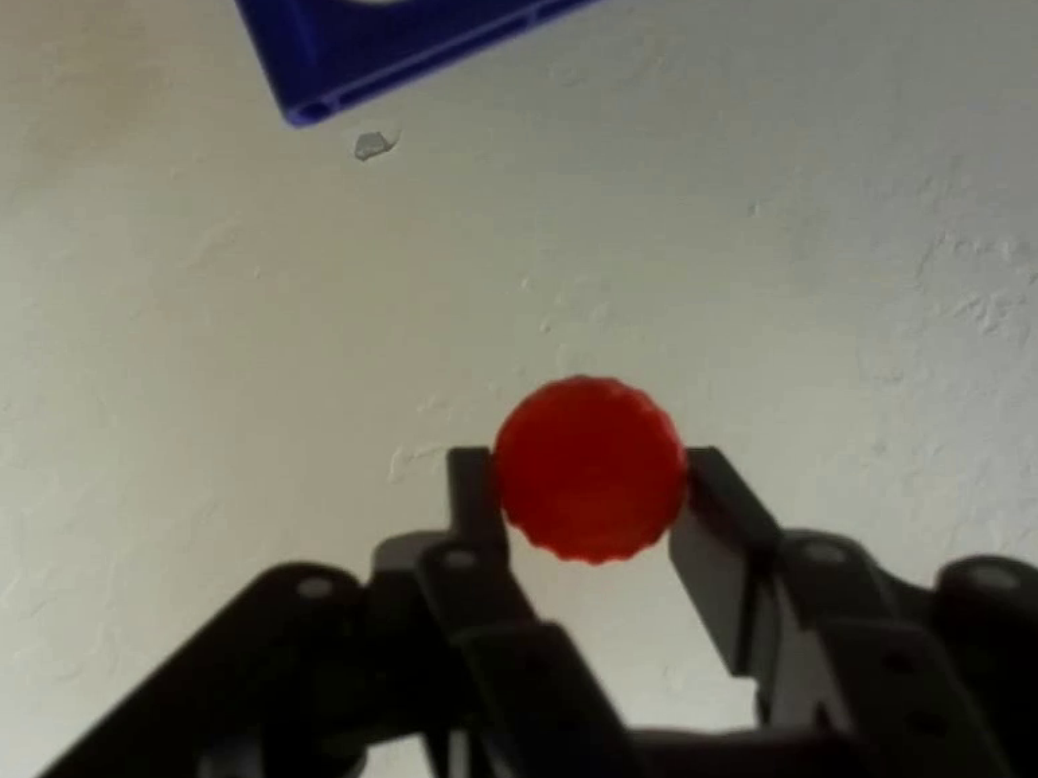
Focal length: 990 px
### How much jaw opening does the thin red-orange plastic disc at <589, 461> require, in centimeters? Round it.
It measures about 3 centimeters.

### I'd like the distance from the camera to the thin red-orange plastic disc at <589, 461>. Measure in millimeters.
That's 152 millimeters.

